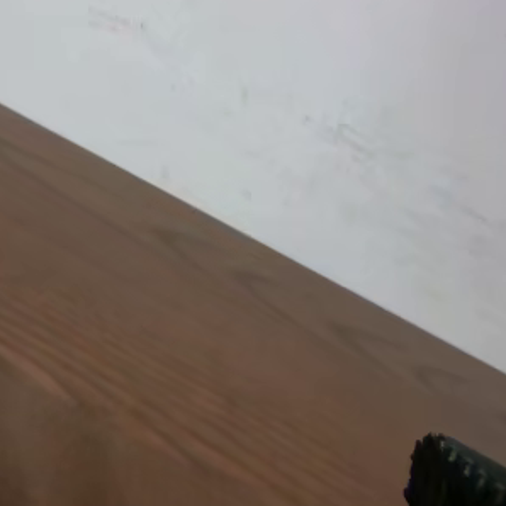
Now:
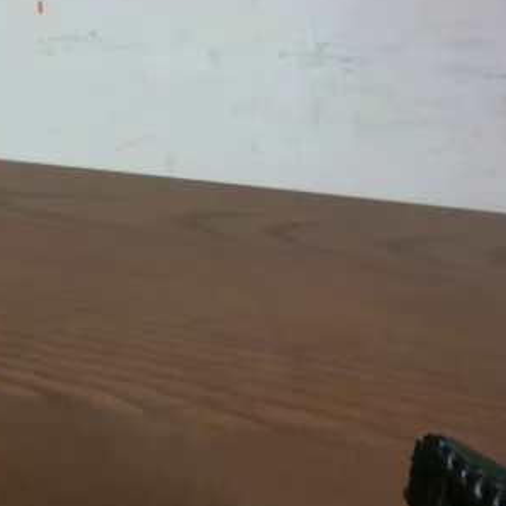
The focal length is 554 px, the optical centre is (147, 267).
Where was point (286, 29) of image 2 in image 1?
[318, 99]
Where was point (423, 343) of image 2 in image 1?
[340, 429]
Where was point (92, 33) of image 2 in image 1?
[143, 25]
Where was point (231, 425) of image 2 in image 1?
[155, 446]
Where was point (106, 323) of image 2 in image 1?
[64, 306]
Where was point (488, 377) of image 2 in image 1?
[385, 479]
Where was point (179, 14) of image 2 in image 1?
[229, 43]
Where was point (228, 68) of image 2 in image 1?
[253, 112]
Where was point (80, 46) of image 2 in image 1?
[126, 33]
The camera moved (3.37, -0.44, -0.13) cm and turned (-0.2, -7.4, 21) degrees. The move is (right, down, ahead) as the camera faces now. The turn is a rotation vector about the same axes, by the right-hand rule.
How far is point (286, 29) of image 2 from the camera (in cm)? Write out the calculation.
Same point in image 1: (318, 99)
Lens distortion: small
Corrected for the turn = (318, 99) rotated by (0.2, 7.4, -21) degrees = (322, 24)
Shift in x = 322 − 286 = 36 px
Pixels from centre = 322 − 147 = 175 px
Depth = (focal length × move right − pixels from centre × move ahead) ÷ shift = (554 × 3.37 − 175 × (-0.13)) ÷ 36 = (1866.98 − (-22.75)) ÷ 36 = 1889.73 ÷ 36 = 52.5 cm
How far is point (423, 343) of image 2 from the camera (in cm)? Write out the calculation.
Same point in image 1: (340, 429)
Lens distortion: small
Corrected for the turn = (340, 429) rotated by (0.2, 7.4, -21) degrees = (472, 339)
Shift in x = 472 − 423 = 49 px
Pixels from centre = 472 − 147 = 325 px
Depth = (focal length × move right − pixels from centre × move ahead) ÷ shift = (554 × 3.37 − 325 × (-0.13)) ÷ 49 = (1866.98 − (-42.25)) ÷ 49 = 1909.23 ÷ 49 = 39.0 cm
